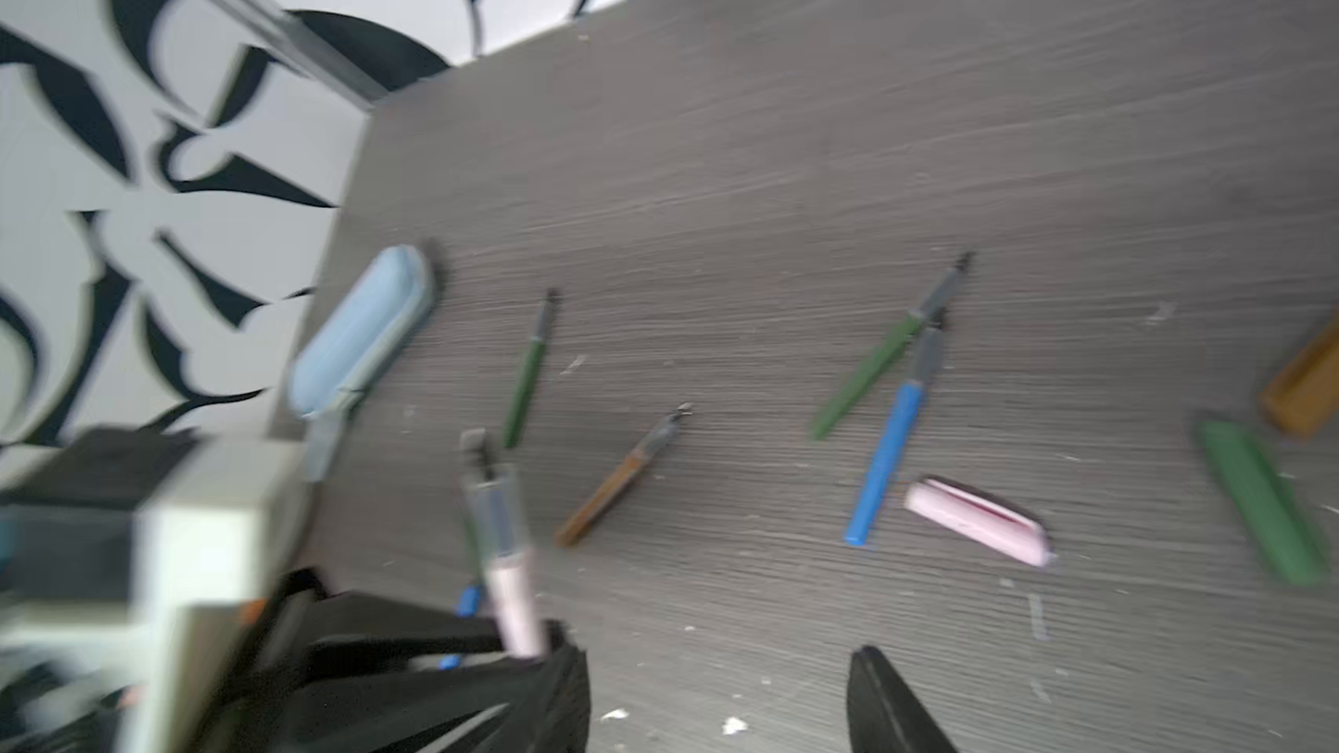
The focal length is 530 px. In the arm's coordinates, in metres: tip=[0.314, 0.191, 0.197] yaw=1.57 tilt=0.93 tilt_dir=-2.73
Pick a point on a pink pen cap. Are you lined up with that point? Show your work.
Pink pen cap: at (976, 520)
Spot straight below the gripper: (917, 621)
Gap right in the picture ≈ 0.032 m
Gap up in the picture ≈ 0.041 m
Picture right, in the arm's axes = (cos(yaw), sin(yaw)) = (cos(1.57), sin(1.57)) = (0.001, 1.000)
Picture up, in the arm's axes = (-sin(yaw), cos(yaw)) = (-1.000, 0.001)
Move = gap right · picture right + gap up · picture up = 0.032 · (0.001, 1.000) + 0.041 · (-1.000, 0.001) = (-0.041, 0.032) m
Goal = tip + move = (0.314, 0.191) + (-0.041, 0.032) = (0.273, 0.223) m
Distance to move = √((-0.041)² + 0.032²) = 0.052 m
Lined up (within 0.02 m)? 0.052 ≥ 0.02, so no
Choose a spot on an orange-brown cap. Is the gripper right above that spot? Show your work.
Orange-brown cap: at (1337, 367)
Spot straight below the gripper: (917, 621)
Gap right in the picture ≈ 0.164 m
Gap up in the picture ≈ 0.087 m
Picture right, in the arm's axes = (cos(yaw), sin(yaw)) = (cos(1.57), sin(1.57)) = (0.001, 1.000)
Picture up, in the arm's axes = (-sin(yaw), cos(yaw)) = (-1.000, 0.001)
Move = gap right · picture right + gap up · picture up = 0.164 · (0.001, 1.000) + 0.087 · (-1.000, 0.001) = (-0.087, 0.164) m
Goal = tip + move = (0.314, 0.191) + (-0.087, 0.164) = (0.227, 0.355) m
Distance to move = √((-0.087)² + 0.164²) = 0.186 m
Lined up (within 0.02 m)? 0.186 ≥ 0.02, so no
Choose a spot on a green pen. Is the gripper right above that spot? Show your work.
Green pen: at (865, 374)
Spot straight below the gripper: (917, 621)
Gap right in the picture ≈ -0.012 m
Gap up in the picture ≈ 0.115 m
Picture right, in the arm's axes = (cos(yaw), sin(yaw)) = (cos(1.57), sin(1.57)) = (0.001, 1.000)
Picture up, in the arm's axes = (-sin(yaw), cos(yaw)) = (-1.000, 0.001)
Move = gap right · picture right + gap up · picture up = -0.012 · (0.001, 1.000) + 0.115 · (-1.000, 0.001) = (-0.115, -0.012) m
Goal = tip + move = (0.314, 0.191) + (-0.115, -0.012) = (0.199, 0.179) m
Distance to move = √((-0.115)² + (-0.012)²) = 0.116 m
Lined up (within 0.02 m)? 0.116 ≥ 0.02, so no
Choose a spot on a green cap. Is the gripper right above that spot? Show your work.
Green cap: at (1260, 502)
Spot straight below the gripper: (917, 621)
Gap right in the picture ≈ 0.130 m
Gap up in the picture ≈ 0.042 m
Picture right, in the arm's axes = (cos(yaw), sin(yaw)) = (cos(1.57), sin(1.57)) = (0.001, 1.000)
Picture up, in the arm's axes = (-sin(yaw), cos(yaw)) = (-1.000, 0.001)
Move = gap right · picture right + gap up · picture up = 0.130 · (0.001, 1.000) + 0.042 · (-1.000, 0.001) = (-0.042, 0.130) m
Goal = tip + move = (0.314, 0.191) + (-0.042, 0.130) = (0.272, 0.321) m
Distance to move = √((-0.042)² + 0.130²) = 0.137 m
Lined up (within 0.02 m)? 0.137 ≥ 0.02, so no
